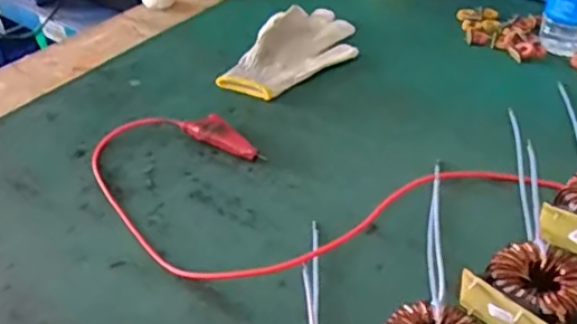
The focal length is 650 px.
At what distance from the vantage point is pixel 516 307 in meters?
0.427

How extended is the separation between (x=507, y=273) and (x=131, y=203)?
0.324 metres

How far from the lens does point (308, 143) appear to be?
646mm

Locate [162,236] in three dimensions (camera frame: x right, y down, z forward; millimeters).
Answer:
(-109, 65, 559)

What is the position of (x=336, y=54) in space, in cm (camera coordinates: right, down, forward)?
(5.7, -12.9, 77.3)

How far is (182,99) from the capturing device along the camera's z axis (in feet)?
2.389

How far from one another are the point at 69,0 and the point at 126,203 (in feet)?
3.169

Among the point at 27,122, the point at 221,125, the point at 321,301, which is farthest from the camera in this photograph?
the point at 27,122

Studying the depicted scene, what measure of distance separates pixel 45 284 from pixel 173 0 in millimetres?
554

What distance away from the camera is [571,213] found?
49.2 cm

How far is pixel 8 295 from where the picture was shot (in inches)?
20.26

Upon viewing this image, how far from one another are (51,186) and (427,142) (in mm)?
370

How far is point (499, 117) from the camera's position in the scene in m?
0.662

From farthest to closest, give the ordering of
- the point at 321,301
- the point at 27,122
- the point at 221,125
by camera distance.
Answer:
1. the point at 27,122
2. the point at 221,125
3. the point at 321,301

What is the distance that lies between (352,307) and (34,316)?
0.241 meters

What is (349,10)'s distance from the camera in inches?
34.53

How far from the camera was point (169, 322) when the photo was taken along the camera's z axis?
18.76 inches

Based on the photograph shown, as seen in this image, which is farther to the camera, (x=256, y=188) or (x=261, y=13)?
(x=261, y=13)

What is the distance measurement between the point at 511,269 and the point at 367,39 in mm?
417

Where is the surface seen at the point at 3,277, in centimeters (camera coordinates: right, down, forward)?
(-23.3, 9.5, 52.5)

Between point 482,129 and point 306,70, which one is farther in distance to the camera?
point 306,70

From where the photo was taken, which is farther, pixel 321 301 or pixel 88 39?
pixel 88 39

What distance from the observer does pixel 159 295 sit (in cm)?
49.6
